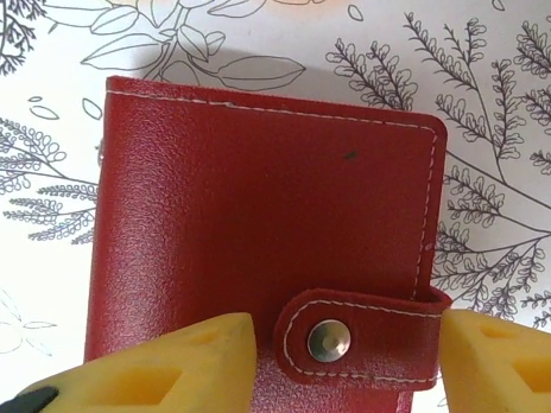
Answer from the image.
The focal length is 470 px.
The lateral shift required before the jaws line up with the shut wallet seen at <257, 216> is 2 centimetres to the left.
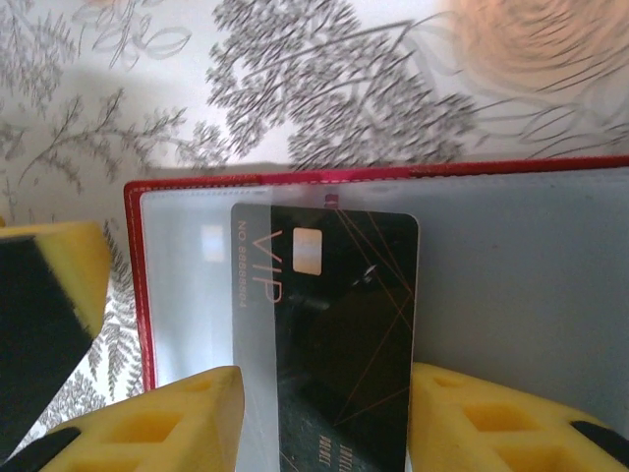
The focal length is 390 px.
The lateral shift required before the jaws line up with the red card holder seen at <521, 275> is 4 centimetres to the right.
